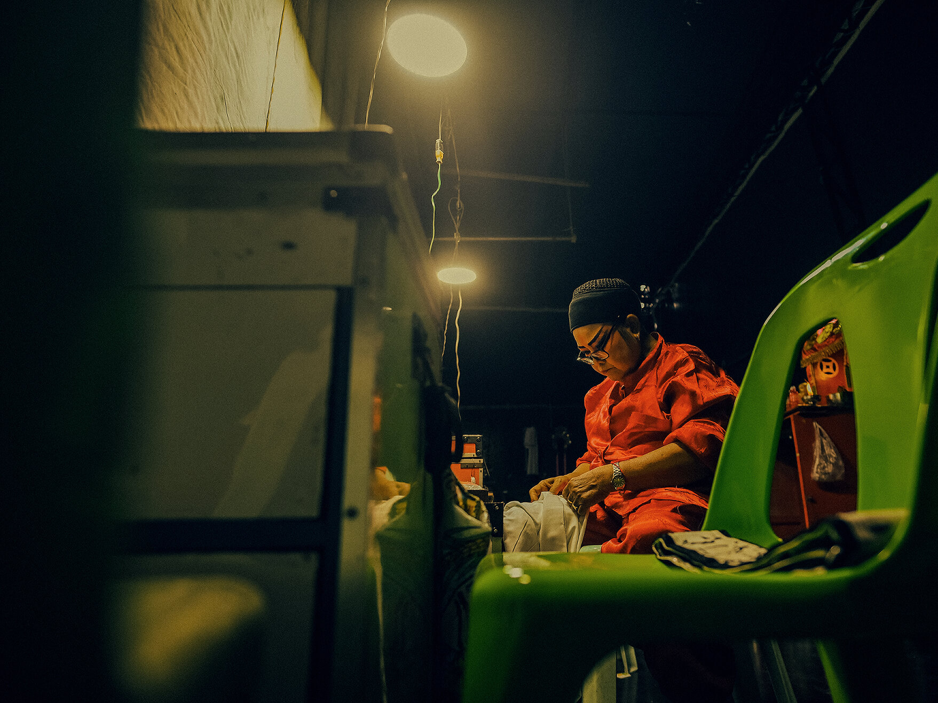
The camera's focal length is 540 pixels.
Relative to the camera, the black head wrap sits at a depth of 58 inches.
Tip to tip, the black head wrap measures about 8 inches.
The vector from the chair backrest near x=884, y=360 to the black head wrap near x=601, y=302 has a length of 35 inches.
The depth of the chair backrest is 24 inches.
